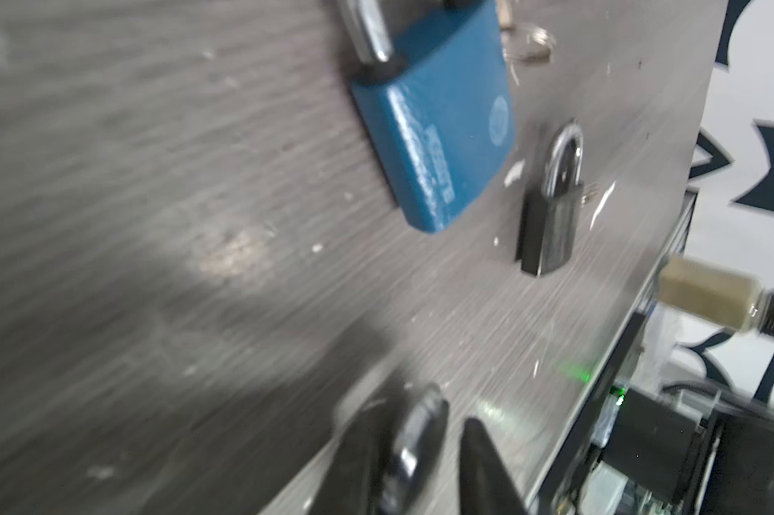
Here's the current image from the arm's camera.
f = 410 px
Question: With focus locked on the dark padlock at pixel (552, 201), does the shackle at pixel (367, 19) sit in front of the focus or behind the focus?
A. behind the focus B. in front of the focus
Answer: B

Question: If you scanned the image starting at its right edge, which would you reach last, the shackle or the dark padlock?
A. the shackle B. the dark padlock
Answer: A

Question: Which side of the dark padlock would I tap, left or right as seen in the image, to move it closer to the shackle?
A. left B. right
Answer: B

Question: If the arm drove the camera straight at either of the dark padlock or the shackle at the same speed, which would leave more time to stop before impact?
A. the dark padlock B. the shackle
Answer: A

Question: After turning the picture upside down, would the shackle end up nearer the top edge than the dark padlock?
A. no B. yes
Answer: A

